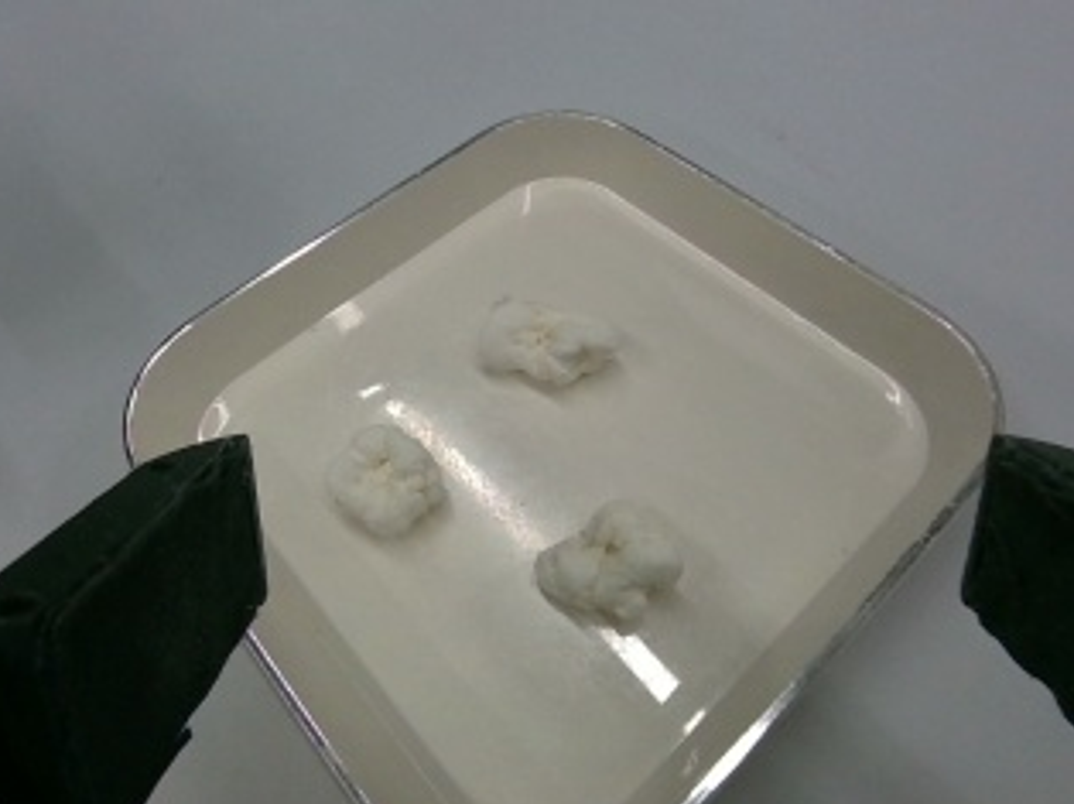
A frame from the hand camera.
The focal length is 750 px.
Answer right or left: where is the lumps relative to the tray at 877,323 in the photo?
left
If someone slid the tray at 877,323 over to the lumps, would it travel up or down in the frame?
down
Does the lumps span less than 5 centimetres in width?
yes
